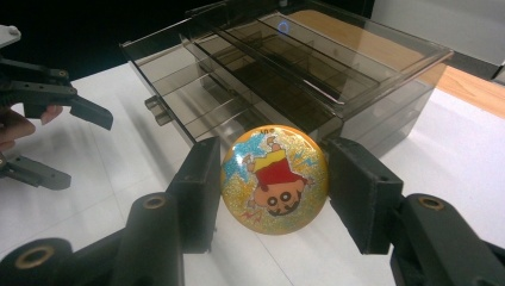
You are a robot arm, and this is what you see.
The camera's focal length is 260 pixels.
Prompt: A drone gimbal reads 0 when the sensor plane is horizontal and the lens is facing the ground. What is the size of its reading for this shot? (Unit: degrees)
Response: 42 deg

